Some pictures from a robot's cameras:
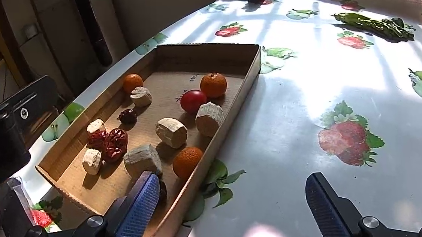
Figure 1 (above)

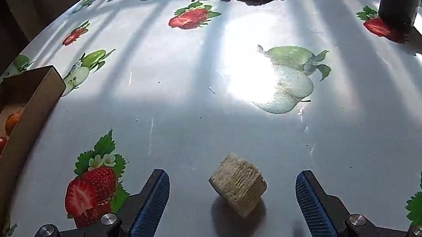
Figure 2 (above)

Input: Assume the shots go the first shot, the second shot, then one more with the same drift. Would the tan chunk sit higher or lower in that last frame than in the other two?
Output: Lower
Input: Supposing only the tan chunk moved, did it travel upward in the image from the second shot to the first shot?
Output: Yes
